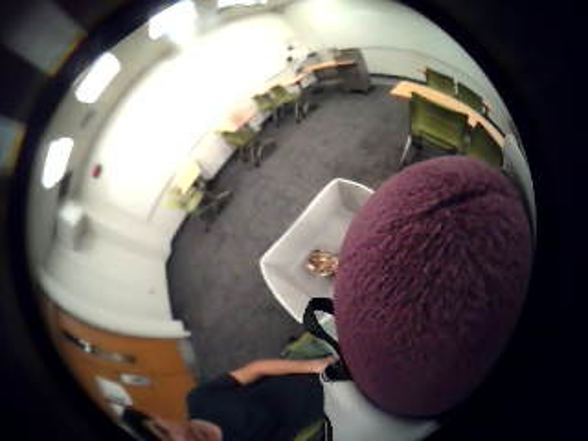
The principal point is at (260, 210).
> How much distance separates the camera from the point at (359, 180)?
about 124.0 centimetres
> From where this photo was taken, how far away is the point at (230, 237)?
about 179.1 centimetres
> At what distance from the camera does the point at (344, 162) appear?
about 141.8 centimetres
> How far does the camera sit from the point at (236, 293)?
about 138.8 centimetres
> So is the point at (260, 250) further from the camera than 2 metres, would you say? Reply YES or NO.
NO
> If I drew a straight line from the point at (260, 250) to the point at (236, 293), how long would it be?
about 53.7 centimetres
